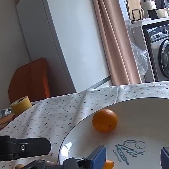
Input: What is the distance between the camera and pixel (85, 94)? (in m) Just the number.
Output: 0.550
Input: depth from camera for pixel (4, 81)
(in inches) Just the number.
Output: 55.4
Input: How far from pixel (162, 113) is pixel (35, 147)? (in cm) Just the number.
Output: 21.0
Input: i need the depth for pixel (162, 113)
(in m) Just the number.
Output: 0.274
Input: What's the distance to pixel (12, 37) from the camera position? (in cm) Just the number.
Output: 143.3
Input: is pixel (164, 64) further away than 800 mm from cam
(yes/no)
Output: Yes
